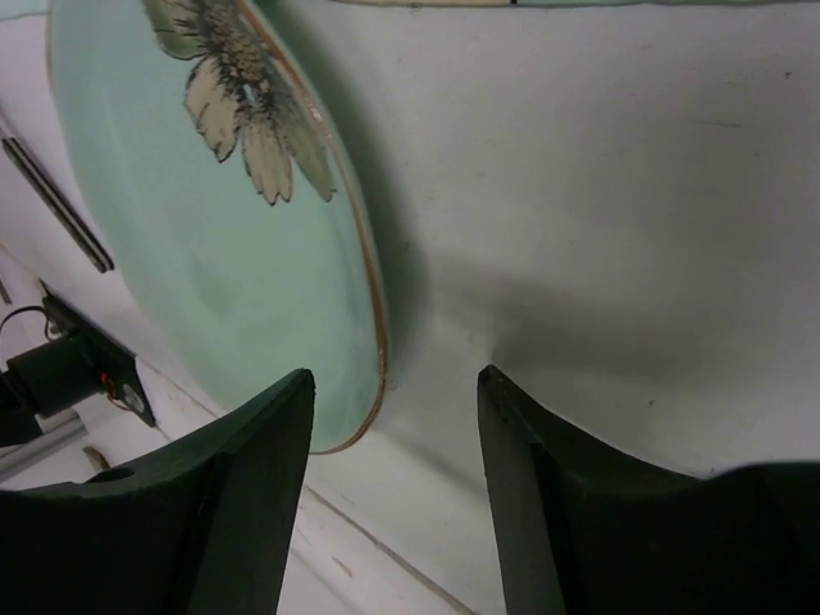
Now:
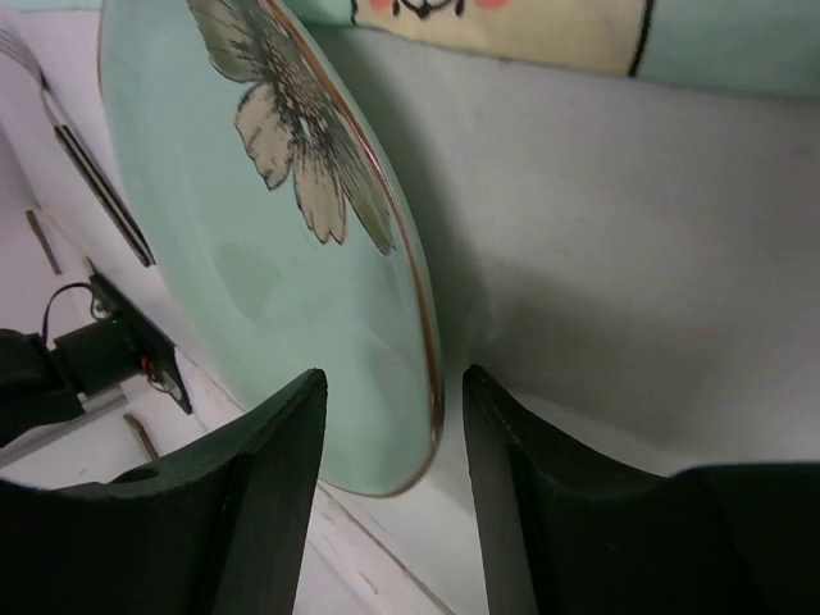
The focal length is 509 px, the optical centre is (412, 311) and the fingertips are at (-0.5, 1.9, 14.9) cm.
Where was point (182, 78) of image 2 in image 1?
[134, 63]
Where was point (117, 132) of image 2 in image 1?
[69, 130]
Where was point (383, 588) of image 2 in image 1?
[358, 570]
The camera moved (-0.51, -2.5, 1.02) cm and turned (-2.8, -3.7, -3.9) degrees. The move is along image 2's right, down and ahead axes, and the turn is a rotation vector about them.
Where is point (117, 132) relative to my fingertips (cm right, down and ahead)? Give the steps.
In image 1: (69, 130)
Lens distortion: small
With the camera's turn undone = (69, 130) rotated by (2.8, 3.7, 3.9) degrees = (122, 88)
Disparity in y = 88 - 132 = -44 px
Pixels from centre = 88 - 311 = -223 px
Depth = (focal length × move down - pixels from centre × move ahead) / disparity = (509 × (-2.5) - (-223) × 1.02) / (-44) = (-1272.5 - (-227.46)) / (-44) = -1045.04 / (-44) = 23.8 cm
Right of the camera ≈ -14.0 cm
Down from the camera ≈ -8.5 cm
From the fingertips = (right, down, depth) - fingertips = (-14.0, -8.5, 23.8) - (-0.5, 1.9, 14.9) = (-13.5, -10.4, 8.9) cm
Between the fingers? no
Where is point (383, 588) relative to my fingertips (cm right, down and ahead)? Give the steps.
In image 1: (358, 570)
Lens distortion: small
With the camera's turn undone = (358, 570) rotated by (2.8, 3.7, 3.9) degrees = (376, 535)
Disparity in y = 535 - 588 = -53 px
Pixels from centre = 535 - 311 = 224 px
Depth = (focal length × move down - pixels from centre × move ahead) / disparity = (509 × (-2.5) - 224 × 1.02) / (-53) = (-1272.5 - 228.48) / (-53) = -1500.98 / (-53) = 28.3 cm
Right of the camera ≈ -1.6 cm
Down from the camera ≈ 15.6 cm
From the fingertips = (right, down, depth) - fingertips = (-1.6, 15.6, 28.3) - (-0.5, 1.9, 14.9) = (-1.1, 13.7, 13.4) cm
Between the fingers? no
